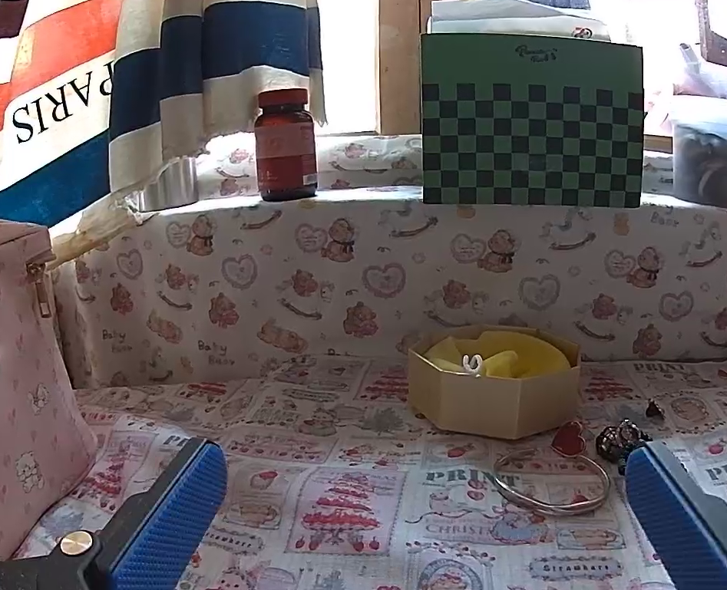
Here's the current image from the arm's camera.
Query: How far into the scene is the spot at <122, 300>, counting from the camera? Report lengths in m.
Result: 0.463
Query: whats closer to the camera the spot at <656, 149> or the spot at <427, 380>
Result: spot at <427, 380>
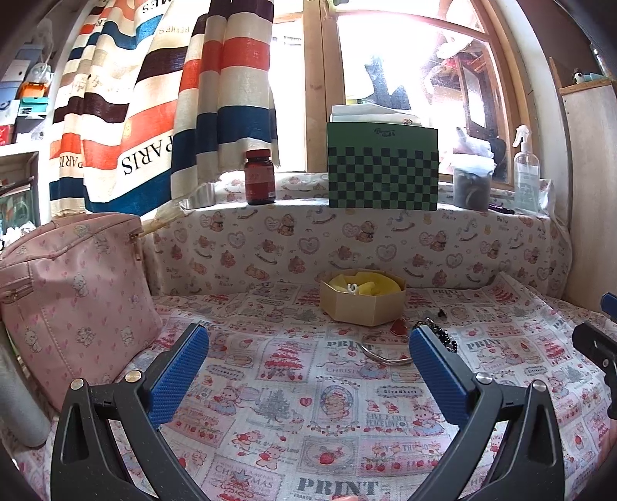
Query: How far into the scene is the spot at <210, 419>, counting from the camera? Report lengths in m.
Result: 0.154
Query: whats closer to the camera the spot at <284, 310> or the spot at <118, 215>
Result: spot at <118, 215>
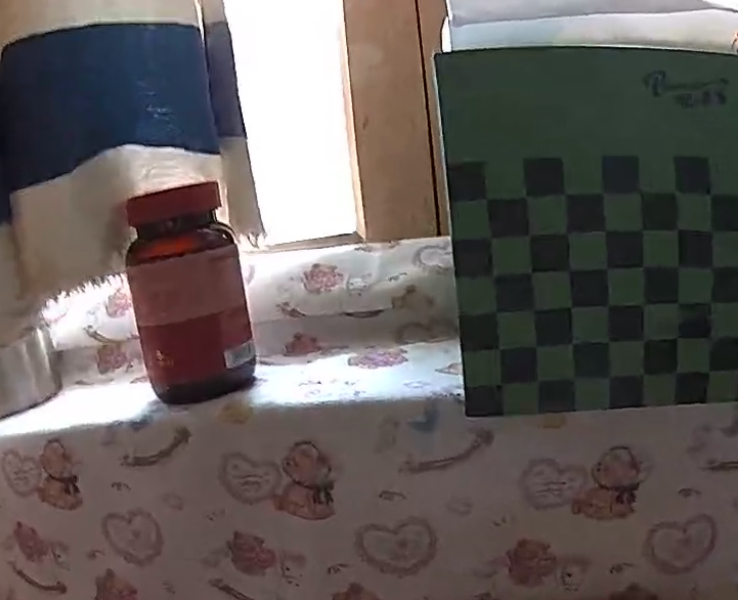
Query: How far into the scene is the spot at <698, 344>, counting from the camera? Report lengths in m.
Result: 0.208
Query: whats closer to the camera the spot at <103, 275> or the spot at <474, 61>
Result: spot at <474, 61>
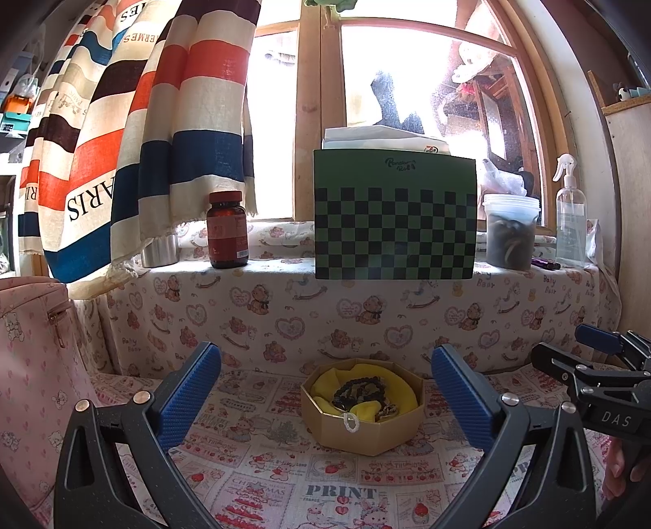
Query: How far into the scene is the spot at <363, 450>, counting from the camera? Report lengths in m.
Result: 0.174
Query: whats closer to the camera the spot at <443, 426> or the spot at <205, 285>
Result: spot at <443, 426>
